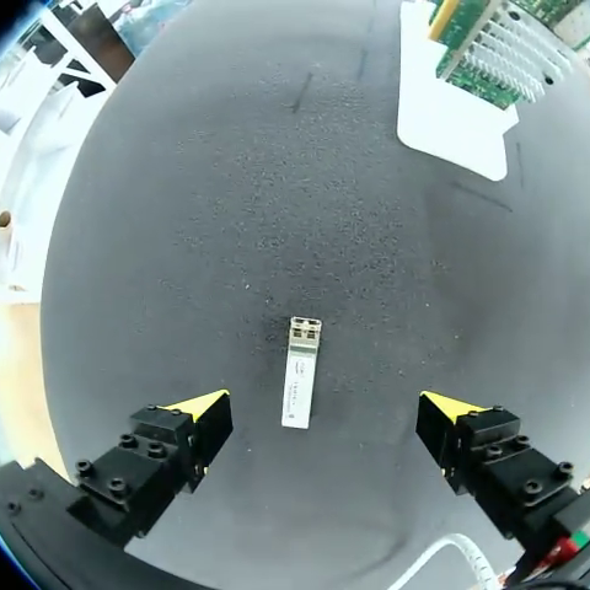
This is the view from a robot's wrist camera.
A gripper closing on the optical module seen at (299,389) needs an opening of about 1.5 centimetres.
